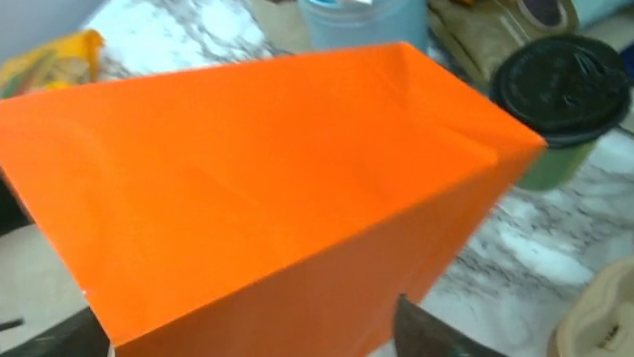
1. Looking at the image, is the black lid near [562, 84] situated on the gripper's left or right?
Should be right.
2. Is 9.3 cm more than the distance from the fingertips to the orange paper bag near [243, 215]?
Yes.
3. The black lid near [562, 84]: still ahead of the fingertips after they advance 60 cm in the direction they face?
No.
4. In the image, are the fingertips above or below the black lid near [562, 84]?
The fingertips appear below the black lid near [562, 84] in the image.
